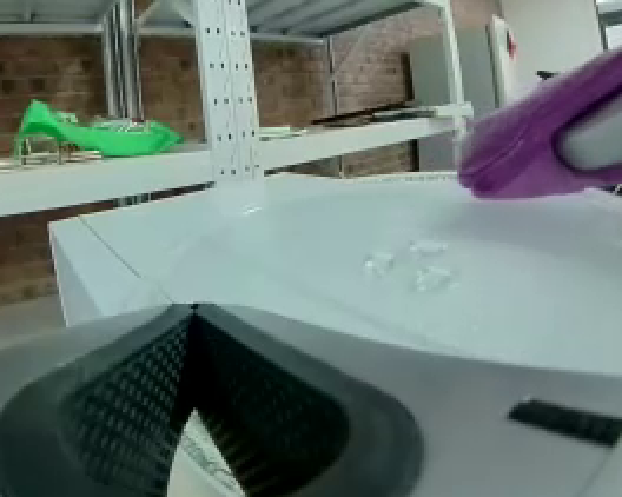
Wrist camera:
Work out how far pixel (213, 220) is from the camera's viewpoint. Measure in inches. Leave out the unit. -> 10.9
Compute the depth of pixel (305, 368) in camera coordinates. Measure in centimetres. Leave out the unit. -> 8.6
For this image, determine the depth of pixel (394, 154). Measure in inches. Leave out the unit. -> 86.2
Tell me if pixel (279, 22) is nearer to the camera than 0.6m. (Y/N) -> N.
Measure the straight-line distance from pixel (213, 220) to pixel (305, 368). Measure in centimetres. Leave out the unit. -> 20.9
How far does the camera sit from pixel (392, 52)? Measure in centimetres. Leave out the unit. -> 207.2
